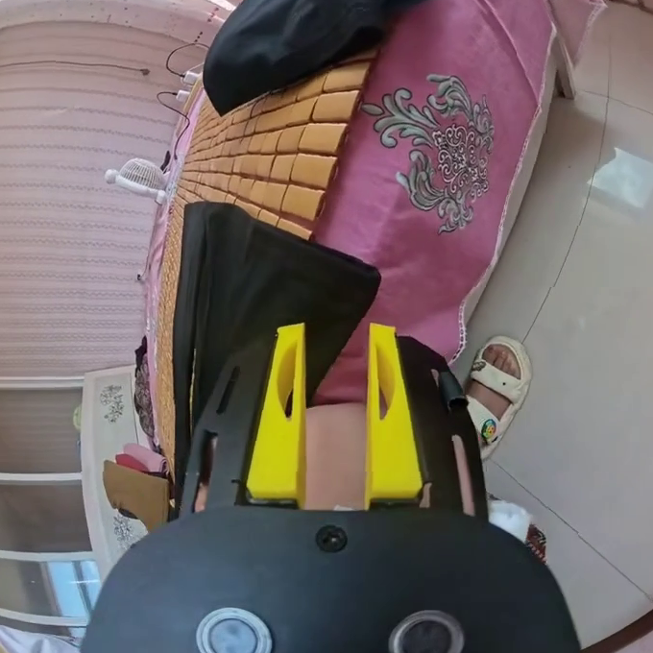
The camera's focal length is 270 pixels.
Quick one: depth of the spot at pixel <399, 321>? Estimated at 31.9 cm.
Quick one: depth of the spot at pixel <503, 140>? Estimated at 25.8 cm.
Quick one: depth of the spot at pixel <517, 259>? Estimated at 59.1 cm.
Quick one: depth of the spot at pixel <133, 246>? Estimated at 169.6 cm.
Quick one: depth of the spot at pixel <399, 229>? Estimated at 23.8 cm.
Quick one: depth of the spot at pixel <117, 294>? Estimated at 176.8 cm.
